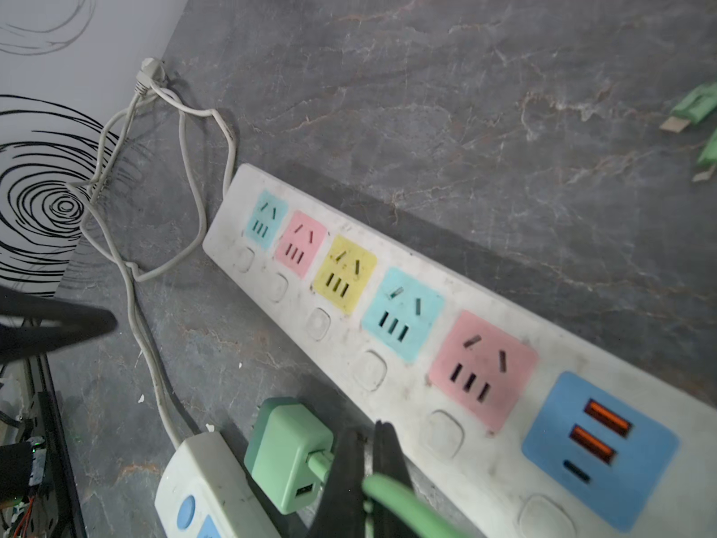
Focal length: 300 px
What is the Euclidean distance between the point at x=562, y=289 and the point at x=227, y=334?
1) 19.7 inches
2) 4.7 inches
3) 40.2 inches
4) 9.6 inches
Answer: 4
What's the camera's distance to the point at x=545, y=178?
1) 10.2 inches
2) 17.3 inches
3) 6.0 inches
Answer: 3
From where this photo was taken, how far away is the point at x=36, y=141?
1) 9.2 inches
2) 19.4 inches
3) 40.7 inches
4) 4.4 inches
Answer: 2
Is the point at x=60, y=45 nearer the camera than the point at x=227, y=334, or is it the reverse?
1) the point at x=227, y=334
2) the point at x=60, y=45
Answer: 1
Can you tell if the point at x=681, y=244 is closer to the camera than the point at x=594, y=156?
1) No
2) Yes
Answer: 2
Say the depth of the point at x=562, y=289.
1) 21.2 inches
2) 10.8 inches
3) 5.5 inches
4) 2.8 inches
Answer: 3
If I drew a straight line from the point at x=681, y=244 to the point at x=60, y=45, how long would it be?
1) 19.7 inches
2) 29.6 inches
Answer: 2
